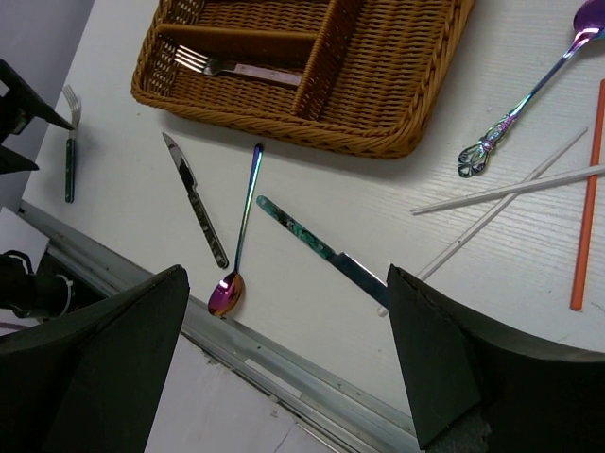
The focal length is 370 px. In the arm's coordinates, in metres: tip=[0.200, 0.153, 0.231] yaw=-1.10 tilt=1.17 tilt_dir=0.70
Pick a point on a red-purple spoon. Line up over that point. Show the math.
Red-purple spoon: at (228, 293)
Going straight down, the gripper lands at: (406, 298)
Offset right in the image ≈ -0.190 m
Offset up in the image ≈ 0.007 m
Image right, in the arm's axes = (cos(yaw), sin(yaw)) = (cos(-1.10), sin(-1.10)) = (0.454, -0.891)
Image up, in the arm's axes = (-sin(yaw), cos(yaw)) = (0.891, 0.454)
Move = offset right × image right + offset up × image up = -0.190 × (0.454, -0.891) + 0.007 × (0.891, 0.454) = (-0.080, 0.172) m
Goal = tip + move = (0.200, 0.153) + (-0.080, 0.172) = (0.120, 0.325) m
Length of the move = √((-0.080)² + 0.172²) = 0.190 m
Lined up before moving (within 0.02 m)? 0.190 ≥ 0.02, so no
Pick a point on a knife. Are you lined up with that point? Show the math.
Knife: at (177, 155)
Going straight down, the gripper lands at: (406, 298)
Offset right in the image ≈ -0.301 m
Offset up in the image ≈ 0.198 m
Image right, in the arm's axes = (cos(yaw), sin(yaw)) = (cos(-1.10), sin(-1.10)) = (0.454, -0.891)
Image up, in the arm's axes = (-sin(yaw), cos(yaw)) = (0.891, 0.454)
Move = offset right × image right + offset up × image up = -0.301 × (0.454, -0.891) + 0.198 × (0.891, 0.454) = (0.040, 0.358) m
Goal = tip + move = (0.200, 0.153) + (0.040, 0.358) = (0.240, 0.511) m
Length of the move = √(0.040² + 0.358²) = 0.360 m
Lined up (within 0.02 m)? 0.360 ≥ 0.02, so no
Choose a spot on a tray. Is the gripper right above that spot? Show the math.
Tray: at (372, 71)
Going straight down, the gripper lands at: (406, 298)
Offset right in the image ≈ -0.020 m
Offset up in the image ≈ 0.237 m
Image right, in the arm's axes = (cos(yaw), sin(yaw)) = (cos(-1.10), sin(-1.10)) = (0.454, -0.891)
Image up, in the arm's axes = (-sin(yaw), cos(yaw)) = (0.891, 0.454)
Move = offset right × image right + offset up × image up = -0.020 × (0.454, -0.891) + 0.237 × (0.891, 0.454) = (0.202, 0.125) m
Goal = tip + move = (0.200, 0.153) + (0.202, 0.125) = (0.402, 0.278) m
Length of the move = √(0.202² + 0.125²) = 0.238 m
Lined up (within 0.02 m)? 0.238 ≥ 0.02, so no
